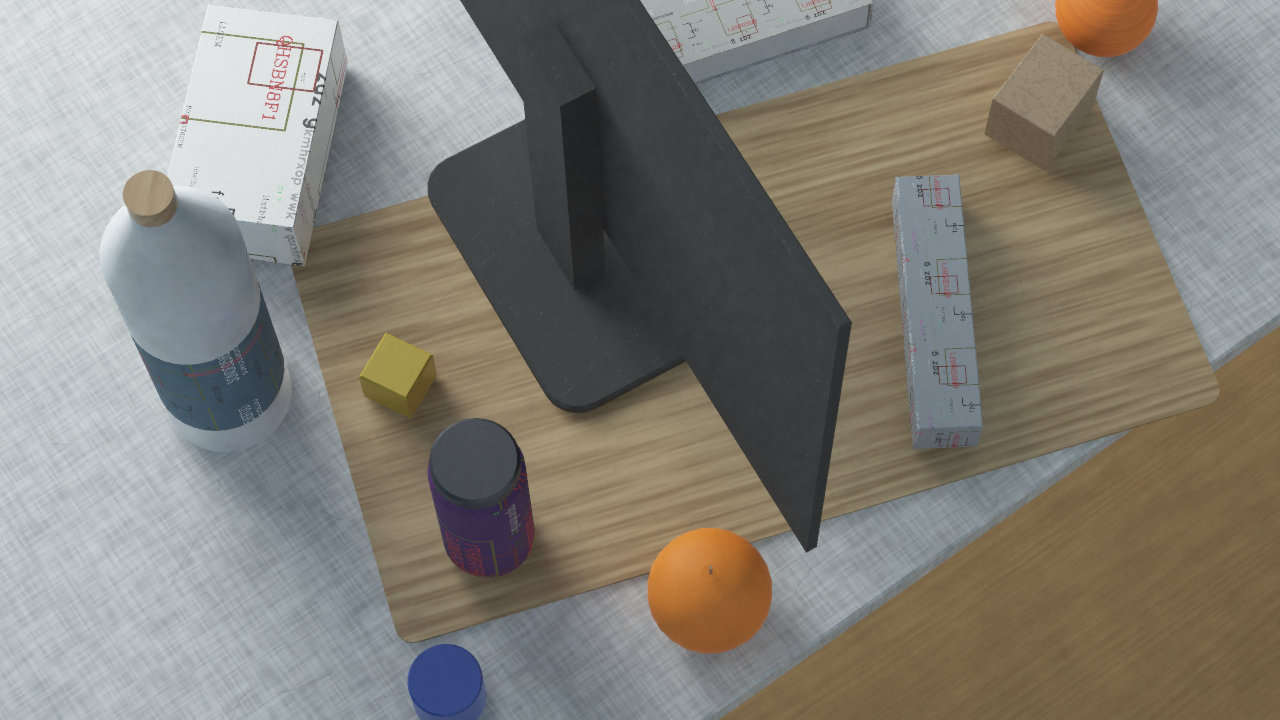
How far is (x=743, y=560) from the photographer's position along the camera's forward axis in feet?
5.665

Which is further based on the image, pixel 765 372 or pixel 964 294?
pixel 964 294

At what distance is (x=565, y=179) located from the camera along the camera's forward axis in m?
1.708

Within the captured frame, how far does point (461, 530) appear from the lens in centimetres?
170.6

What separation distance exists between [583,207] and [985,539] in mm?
998

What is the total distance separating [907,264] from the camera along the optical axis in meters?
1.841

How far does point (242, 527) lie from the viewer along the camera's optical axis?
181.3 centimetres

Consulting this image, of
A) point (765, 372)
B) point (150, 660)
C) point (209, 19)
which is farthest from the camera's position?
point (209, 19)

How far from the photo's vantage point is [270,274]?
6.192 feet

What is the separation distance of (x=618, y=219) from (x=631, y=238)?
0.058ft

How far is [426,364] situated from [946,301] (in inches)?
14.13

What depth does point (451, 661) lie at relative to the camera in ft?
5.683

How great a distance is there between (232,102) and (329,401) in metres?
0.221

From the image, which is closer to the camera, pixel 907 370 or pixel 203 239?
pixel 203 239

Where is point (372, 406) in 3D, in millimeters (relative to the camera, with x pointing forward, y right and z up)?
(1844, -185, -32)

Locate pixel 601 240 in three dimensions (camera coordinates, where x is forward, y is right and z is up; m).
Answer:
(1.817, -0.026, 0.082)

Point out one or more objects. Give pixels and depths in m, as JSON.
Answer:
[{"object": "box", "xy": [936, 312], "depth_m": 1.826}, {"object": "cylinder", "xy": [446, 684], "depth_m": 1.726}]

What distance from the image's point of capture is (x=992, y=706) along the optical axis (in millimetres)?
2571
